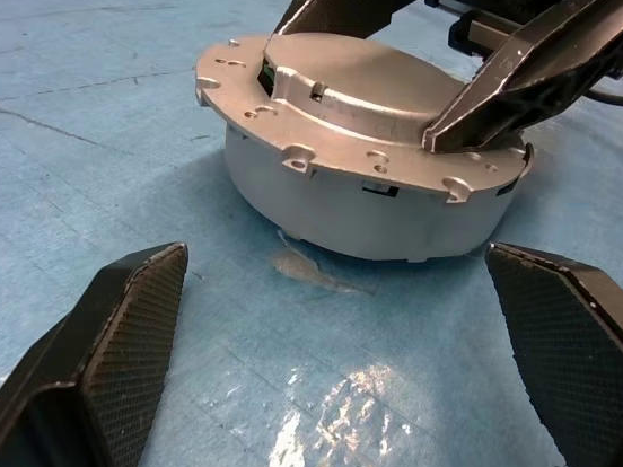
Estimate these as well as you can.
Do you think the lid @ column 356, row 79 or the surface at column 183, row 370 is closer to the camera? The surface at column 183, row 370 is nearer the lens.
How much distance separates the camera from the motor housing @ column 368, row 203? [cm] It's 10.3 centimetres away.
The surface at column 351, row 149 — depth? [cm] About 10.1 centimetres.
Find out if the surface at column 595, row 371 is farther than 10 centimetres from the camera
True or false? false
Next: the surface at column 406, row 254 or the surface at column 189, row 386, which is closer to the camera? Going with the surface at column 189, row 386.
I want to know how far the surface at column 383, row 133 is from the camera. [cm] The camera is 10.8 centimetres from the surface at column 383, row 133.
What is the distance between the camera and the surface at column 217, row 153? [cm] Close to 15.1 centimetres.
